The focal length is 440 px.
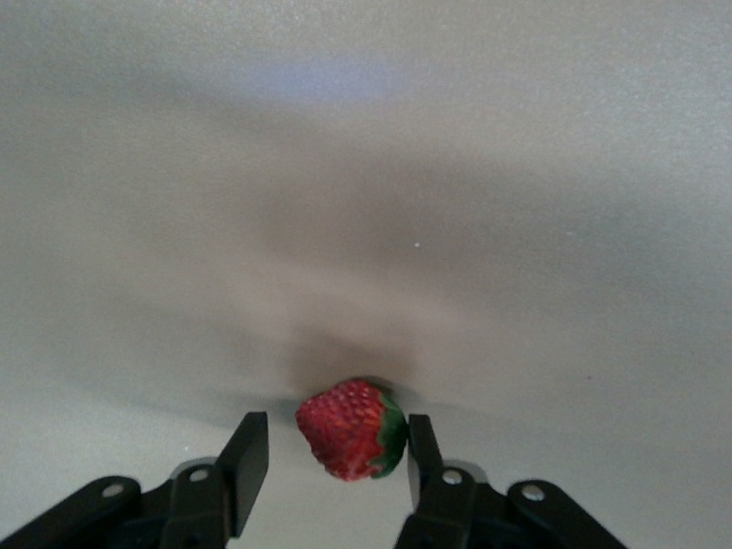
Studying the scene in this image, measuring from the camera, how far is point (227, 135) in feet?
0.42

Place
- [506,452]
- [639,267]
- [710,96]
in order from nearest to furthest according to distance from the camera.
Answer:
[710,96]
[639,267]
[506,452]

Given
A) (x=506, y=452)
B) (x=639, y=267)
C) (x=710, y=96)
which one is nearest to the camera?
(x=710, y=96)

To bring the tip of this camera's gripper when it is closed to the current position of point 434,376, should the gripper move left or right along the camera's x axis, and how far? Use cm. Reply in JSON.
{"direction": "right", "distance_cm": 3.4}

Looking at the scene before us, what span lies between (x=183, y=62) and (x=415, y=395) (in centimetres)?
13.1

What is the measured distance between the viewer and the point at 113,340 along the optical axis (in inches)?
6.23

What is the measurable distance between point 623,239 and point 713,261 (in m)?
0.03

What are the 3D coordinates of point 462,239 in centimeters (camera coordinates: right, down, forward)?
(2.9, -1.2, 13.9)

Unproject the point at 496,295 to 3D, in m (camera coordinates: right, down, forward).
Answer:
(0.042, 0.006, 0.146)

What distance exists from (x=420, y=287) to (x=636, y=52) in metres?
0.09

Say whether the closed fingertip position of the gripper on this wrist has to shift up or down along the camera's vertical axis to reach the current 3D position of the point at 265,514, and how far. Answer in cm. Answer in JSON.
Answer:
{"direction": "down", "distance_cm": 4.4}

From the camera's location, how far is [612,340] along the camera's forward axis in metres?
0.15

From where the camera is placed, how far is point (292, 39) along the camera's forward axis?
0.12 m

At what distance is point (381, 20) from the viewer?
0.379 ft

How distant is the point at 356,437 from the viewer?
141 mm

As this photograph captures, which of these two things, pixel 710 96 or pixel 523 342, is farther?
pixel 523 342

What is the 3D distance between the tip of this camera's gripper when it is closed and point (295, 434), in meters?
0.02

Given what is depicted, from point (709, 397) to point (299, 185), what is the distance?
0.16m

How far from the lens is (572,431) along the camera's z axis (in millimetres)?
167

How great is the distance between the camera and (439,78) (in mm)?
121

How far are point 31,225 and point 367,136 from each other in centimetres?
11.2

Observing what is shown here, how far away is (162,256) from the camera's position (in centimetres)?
14.5

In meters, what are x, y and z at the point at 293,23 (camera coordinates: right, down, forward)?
(-0.020, -0.067, 0.117)

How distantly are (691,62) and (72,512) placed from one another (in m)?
0.19

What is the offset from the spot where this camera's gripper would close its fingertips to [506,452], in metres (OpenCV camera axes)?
(0.065, 0.009, 0.009)

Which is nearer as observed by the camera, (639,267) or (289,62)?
(289,62)

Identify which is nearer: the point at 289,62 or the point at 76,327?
the point at 289,62
